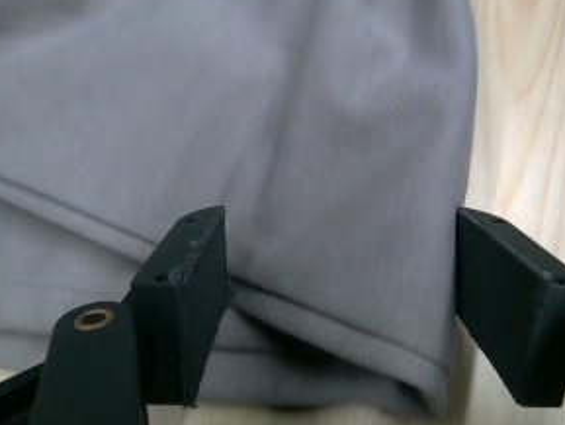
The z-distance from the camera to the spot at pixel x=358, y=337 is 86 millimetres.
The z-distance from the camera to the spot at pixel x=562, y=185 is 120 millimetres.
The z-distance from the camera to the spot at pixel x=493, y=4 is 153 millimetres.
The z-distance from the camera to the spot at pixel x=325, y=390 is 87 millimetres.
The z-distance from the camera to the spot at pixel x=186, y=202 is 105 millimetres.
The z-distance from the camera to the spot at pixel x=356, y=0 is 138 millimetres.
